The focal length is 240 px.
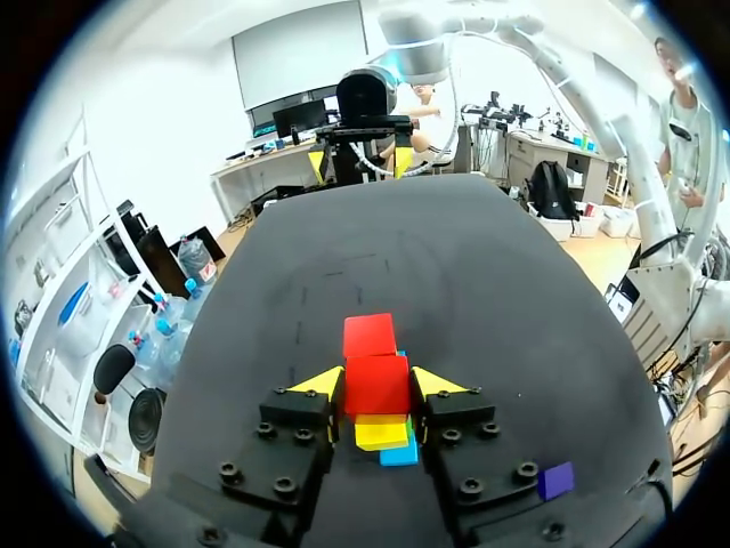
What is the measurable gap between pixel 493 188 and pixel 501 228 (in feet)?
0.713

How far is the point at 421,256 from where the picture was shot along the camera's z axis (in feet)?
1.266

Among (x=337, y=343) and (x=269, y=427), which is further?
(x=337, y=343)

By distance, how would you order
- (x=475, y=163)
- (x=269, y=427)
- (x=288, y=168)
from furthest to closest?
(x=288, y=168) → (x=475, y=163) → (x=269, y=427)

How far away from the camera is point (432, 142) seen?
1.685m

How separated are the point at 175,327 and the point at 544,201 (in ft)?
7.922

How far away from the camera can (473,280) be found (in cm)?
32.9

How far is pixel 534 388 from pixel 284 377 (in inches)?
11.09

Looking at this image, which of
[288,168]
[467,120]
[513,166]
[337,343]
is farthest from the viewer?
[288,168]

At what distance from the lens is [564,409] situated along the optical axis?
0.167 meters

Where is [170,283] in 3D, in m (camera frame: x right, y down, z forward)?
(-1.486, 0.033, 1.266)

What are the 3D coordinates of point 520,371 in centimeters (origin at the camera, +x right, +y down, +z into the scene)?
(15.9, 10.2, 21.5)

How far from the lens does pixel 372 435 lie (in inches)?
4.72

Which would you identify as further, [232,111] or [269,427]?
[232,111]

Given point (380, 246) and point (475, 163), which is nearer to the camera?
point (380, 246)

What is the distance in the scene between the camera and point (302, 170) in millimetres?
2870

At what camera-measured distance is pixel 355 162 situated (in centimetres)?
222.3

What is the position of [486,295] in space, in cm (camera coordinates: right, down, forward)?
(15.2, 2.2, 30.6)

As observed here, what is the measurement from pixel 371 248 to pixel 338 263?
6.5 cm

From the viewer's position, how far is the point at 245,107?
2304mm

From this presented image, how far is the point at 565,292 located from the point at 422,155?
1812 mm

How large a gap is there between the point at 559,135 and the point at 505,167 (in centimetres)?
116.0

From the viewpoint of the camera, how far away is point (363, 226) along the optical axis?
48.3 centimetres
